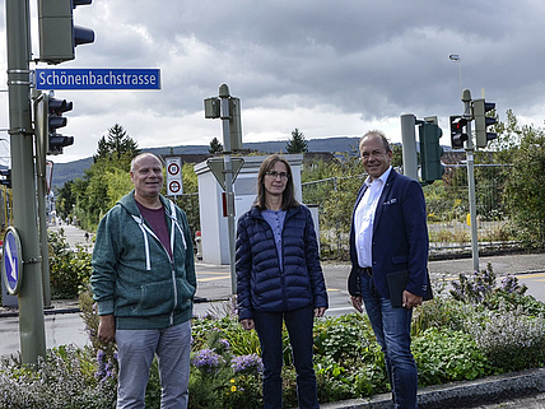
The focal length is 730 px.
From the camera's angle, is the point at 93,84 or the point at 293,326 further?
the point at 93,84

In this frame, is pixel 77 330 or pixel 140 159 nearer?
pixel 140 159

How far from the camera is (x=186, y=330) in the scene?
457cm

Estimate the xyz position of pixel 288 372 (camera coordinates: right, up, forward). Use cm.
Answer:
(12, -130, 558)

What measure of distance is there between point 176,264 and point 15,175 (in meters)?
1.76

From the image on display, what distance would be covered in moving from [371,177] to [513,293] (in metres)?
3.32

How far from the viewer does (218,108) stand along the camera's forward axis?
1156 cm

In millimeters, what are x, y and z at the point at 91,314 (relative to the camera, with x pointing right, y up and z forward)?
(-1485, -901, 6056)

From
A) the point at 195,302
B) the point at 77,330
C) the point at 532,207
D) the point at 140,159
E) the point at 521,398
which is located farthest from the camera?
the point at 532,207

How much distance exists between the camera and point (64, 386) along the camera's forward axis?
4914mm

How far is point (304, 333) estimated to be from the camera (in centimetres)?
480

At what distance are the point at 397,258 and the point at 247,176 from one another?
16.3 metres

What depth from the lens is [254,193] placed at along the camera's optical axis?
21024mm

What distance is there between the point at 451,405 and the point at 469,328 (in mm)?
1179

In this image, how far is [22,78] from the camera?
5.54 meters

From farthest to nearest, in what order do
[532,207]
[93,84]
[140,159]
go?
[532,207], [93,84], [140,159]

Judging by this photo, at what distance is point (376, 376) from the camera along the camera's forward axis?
5609 millimetres

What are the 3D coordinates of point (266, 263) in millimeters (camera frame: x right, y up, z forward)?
(-36, -383, 4759)

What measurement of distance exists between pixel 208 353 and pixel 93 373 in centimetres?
82

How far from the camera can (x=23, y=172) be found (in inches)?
216

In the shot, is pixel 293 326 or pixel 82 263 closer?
pixel 293 326

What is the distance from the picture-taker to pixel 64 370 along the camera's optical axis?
5.13 m

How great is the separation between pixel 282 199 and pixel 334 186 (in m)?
17.3
